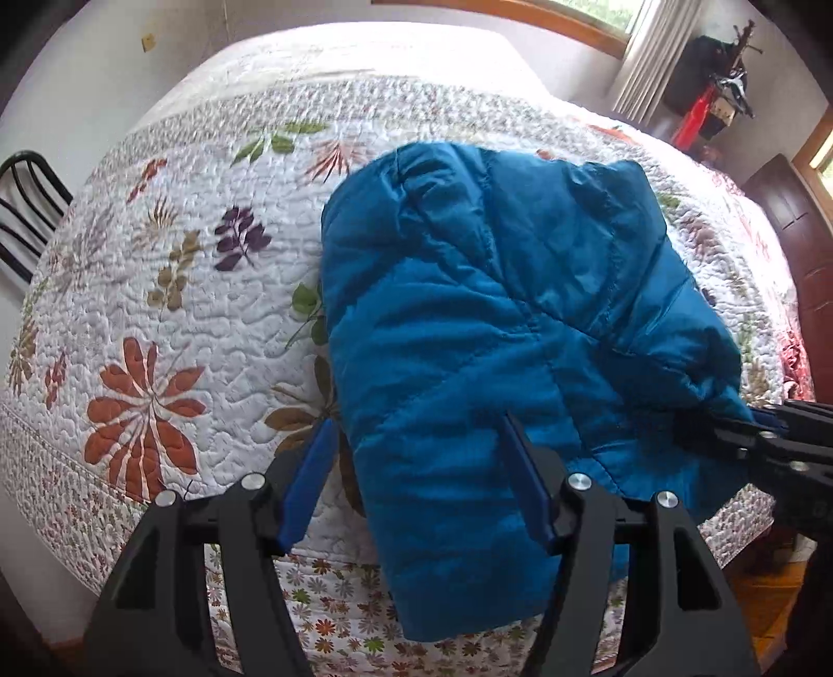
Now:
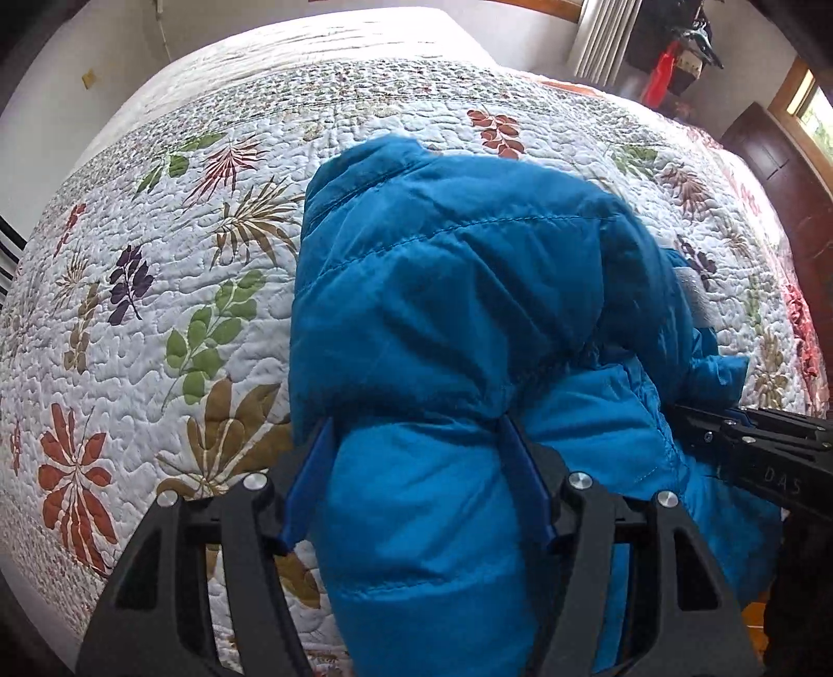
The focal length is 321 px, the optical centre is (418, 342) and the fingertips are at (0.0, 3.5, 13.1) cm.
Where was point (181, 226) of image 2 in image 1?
[298, 199]
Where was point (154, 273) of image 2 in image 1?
[272, 234]
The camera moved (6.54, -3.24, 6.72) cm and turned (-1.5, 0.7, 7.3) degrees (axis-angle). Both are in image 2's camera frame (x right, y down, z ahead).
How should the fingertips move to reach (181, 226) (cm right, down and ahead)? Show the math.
Same point in image 1: (298, 199)
Lens distortion: too large to triangulate
Depth by eye ≈ 20.7 cm
Right of the camera ≈ -20.5 cm
Down from the camera ≈ -10.0 cm
Offset = (right, down, depth) - fingertips = (-20.5, -10.0, 20.7) - (0.0, 3.5, 13.1) = (-20.5, -13.5, 7.6) cm
Between the fingers? no
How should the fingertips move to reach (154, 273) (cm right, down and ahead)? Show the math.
Same point in image 1: (272, 234)
Lens distortion: too large to triangulate
Depth by eye ≈ 19.0 cm
Right of the camera ≈ -21.5 cm
Down from the camera ≈ -5.6 cm
Offset = (right, down, depth) - fingertips = (-21.5, -5.6, 19.0) - (0.0, 3.5, 13.1) = (-21.5, -9.1, 5.9) cm
Between the fingers? no
